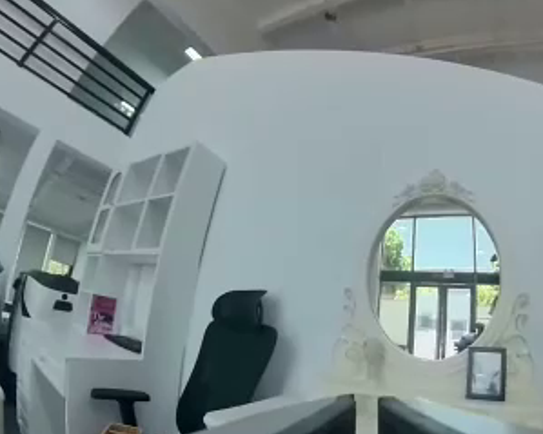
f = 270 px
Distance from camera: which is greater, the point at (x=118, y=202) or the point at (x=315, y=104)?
The point at (x=118, y=202)

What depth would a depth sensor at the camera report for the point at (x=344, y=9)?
About 14.5 feet

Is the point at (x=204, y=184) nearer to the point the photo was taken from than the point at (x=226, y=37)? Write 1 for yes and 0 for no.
1

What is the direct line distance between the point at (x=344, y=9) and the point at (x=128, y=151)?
About 13.8 feet

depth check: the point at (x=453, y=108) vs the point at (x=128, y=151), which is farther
The point at (x=128, y=151)

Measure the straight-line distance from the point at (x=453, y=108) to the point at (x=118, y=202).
About 7.0 feet

